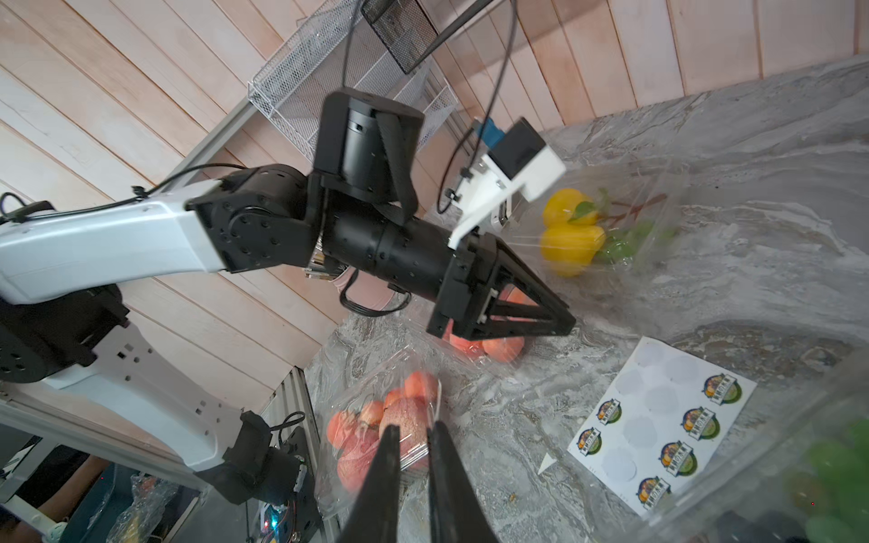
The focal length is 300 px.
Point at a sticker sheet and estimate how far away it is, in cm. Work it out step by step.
Pixel: (647, 440)
Edges: (612, 490), (702, 360)
Span in the image = sqrt((702 - 612)^2 + (490 - 360)^2) = 158 px
Physical span: about 11.8 cm
Distance from the camera = focal length * physical span / span in the image = 300 * 11.8 / 158 = 22.4 cm
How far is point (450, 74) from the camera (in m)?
0.733
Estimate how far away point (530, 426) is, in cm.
29.8
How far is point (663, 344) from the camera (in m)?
0.264
